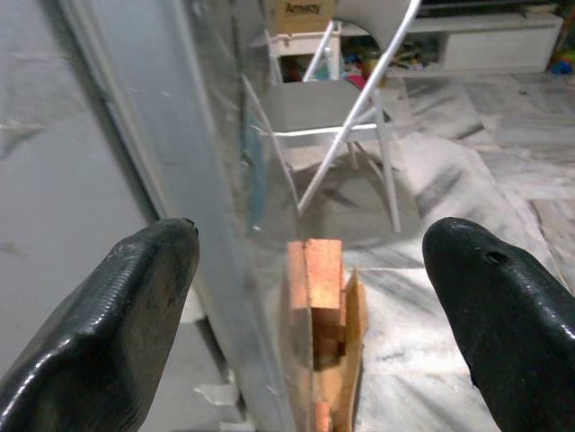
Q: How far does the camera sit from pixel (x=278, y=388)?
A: Estimated at 13.5 inches.
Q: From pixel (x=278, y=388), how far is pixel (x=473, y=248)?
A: The distance is about 12.2 inches.
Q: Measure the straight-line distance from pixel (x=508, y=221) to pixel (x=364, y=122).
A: Roughly 24.8 inches in a straight line.
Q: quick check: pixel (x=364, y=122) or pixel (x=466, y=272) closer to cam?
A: Pixel (x=466, y=272) is closer.
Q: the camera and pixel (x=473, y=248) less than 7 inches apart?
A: Yes
